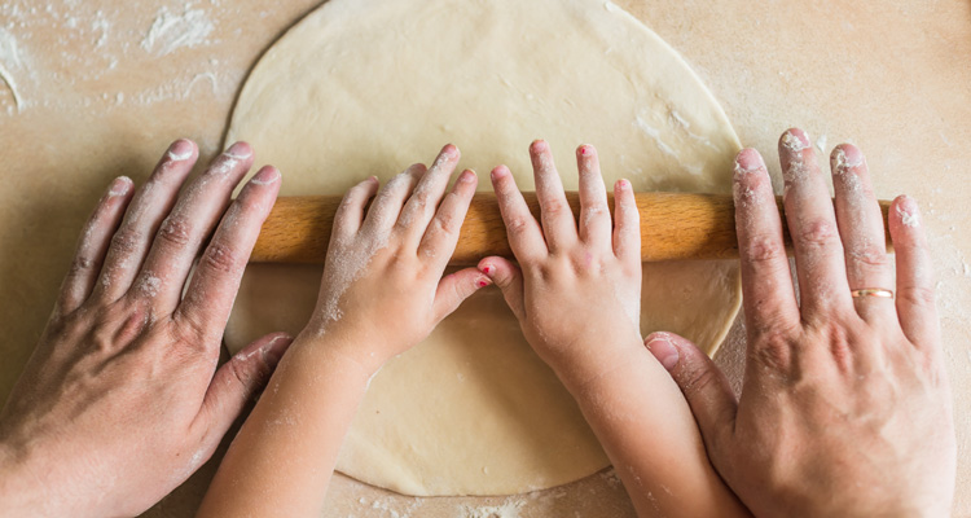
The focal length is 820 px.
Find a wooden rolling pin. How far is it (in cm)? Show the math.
Position in the image: (488, 229)
Edge pixels: (260, 235), (887, 209)
Size in pixels = √((887 − 260)² + (235 − 209)²) = 628 px
Real size ≈ 28.5 cm
Depth = focal length × real size ÷ size in pixels = 820 × 28.5 ÷ 628 = 37.2 cm
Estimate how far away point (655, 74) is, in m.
0.409
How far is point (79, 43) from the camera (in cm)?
45.0
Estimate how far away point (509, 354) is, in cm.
39.8
